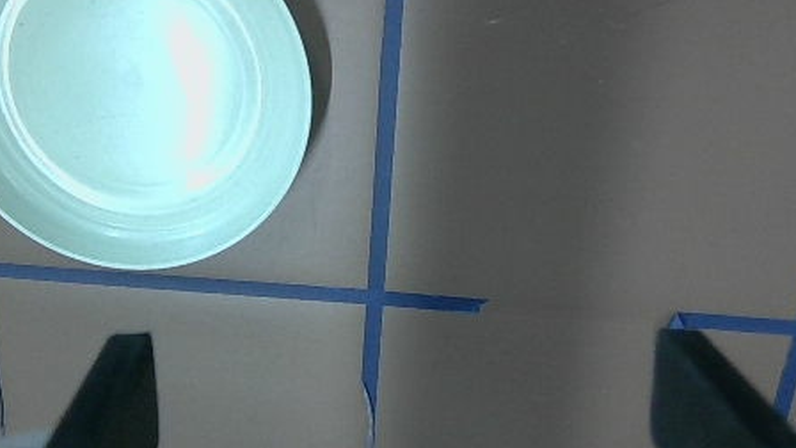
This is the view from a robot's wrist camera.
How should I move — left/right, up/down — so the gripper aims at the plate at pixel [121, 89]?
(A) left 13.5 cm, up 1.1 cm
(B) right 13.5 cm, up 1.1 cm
(A) left 13.5 cm, up 1.1 cm

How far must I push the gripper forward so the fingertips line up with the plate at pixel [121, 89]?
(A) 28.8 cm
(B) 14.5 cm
(A) 28.8 cm

